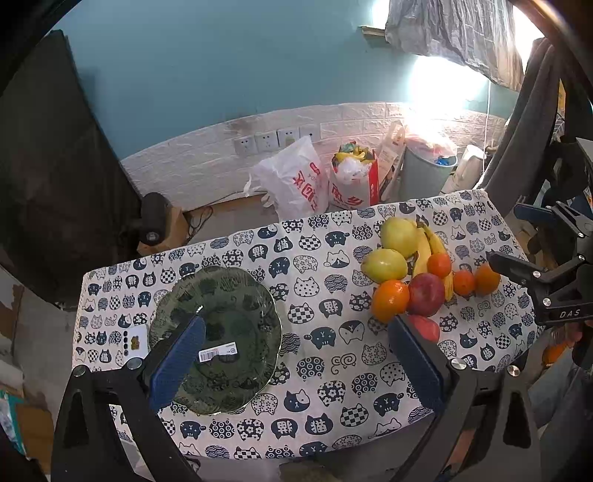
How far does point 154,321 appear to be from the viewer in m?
0.341

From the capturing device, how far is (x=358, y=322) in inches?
13.68

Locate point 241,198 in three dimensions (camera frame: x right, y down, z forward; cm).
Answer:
(-25.6, -25.1, 105.4)

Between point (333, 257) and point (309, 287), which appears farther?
point (333, 257)

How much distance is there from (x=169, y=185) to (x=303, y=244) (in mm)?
782

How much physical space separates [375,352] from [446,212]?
0.351 m

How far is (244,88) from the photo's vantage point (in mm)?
629

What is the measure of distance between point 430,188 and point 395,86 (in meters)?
0.456

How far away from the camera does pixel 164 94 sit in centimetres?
56.2

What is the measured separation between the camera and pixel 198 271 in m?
0.409

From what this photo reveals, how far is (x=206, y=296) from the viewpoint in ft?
1.327

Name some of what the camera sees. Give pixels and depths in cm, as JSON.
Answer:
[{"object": "barcode sticker", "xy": [219, 350], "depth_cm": 34.4}]

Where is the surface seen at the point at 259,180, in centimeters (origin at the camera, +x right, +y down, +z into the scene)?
(-13.0, -25.5, 80.0)

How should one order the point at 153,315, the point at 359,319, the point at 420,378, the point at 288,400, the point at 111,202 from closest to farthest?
the point at 420,378
the point at 288,400
the point at 359,319
the point at 153,315
the point at 111,202

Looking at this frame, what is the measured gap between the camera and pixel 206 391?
30.4 centimetres

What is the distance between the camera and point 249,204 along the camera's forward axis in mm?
1042

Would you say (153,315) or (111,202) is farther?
(111,202)

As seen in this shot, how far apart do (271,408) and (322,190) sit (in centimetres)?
79.9
